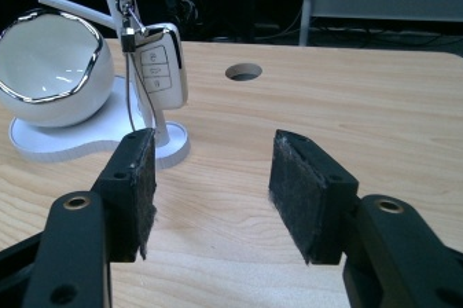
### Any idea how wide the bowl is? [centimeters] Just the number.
13.2

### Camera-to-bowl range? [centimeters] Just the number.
37.3

